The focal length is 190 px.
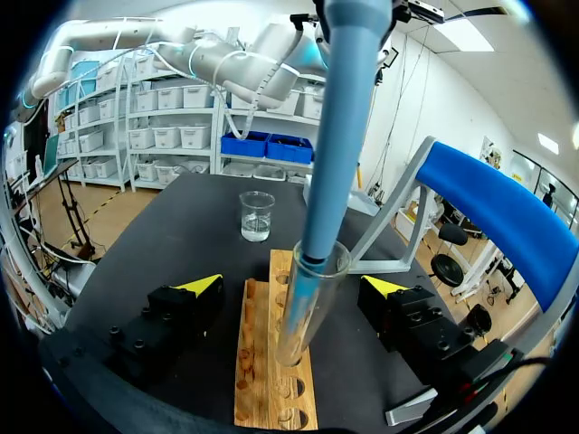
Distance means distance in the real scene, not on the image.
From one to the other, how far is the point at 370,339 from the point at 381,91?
254.5 cm

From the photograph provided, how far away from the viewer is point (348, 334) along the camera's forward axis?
8.86 inches

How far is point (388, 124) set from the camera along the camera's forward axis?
207.1 cm

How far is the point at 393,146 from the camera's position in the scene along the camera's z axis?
88.83 inches

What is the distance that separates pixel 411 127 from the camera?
83.25 inches

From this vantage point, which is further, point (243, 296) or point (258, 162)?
point (258, 162)

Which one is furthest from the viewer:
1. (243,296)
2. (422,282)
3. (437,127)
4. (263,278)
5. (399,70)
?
(437,127)

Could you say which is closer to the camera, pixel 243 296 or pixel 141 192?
pixel 243 296

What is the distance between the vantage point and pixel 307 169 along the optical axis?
2.236m

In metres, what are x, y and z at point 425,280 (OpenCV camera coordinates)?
(0.293, 0.154, 0.328)

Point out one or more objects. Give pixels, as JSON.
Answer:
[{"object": "test tube", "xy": [306, 312]}]

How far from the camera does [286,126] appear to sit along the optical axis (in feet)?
6.735

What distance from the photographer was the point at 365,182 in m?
2.484

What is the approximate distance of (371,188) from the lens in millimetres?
2504

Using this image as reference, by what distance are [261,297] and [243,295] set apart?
0.030 meters

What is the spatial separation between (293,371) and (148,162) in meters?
2.514

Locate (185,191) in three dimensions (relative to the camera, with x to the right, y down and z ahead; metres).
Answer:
(-0.314, -0.059, 0.494)

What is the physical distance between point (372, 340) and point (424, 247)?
216.6 centimetres
